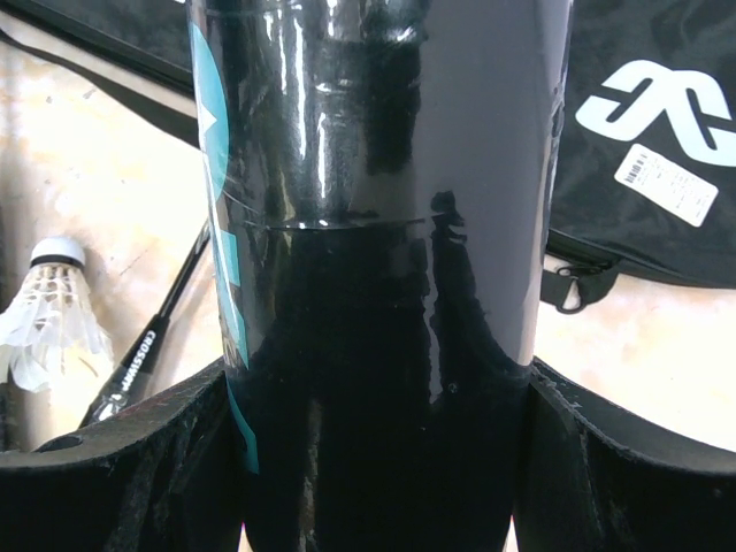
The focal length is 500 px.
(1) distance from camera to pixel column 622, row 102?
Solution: 32.6 centimetres
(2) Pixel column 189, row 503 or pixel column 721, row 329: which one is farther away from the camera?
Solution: Pixel column 721, row 329
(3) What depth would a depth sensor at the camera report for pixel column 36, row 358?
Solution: 29.3 centimetres
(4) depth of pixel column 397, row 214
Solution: 7.0 centimetres
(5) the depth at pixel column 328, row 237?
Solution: 7.1 centimetres
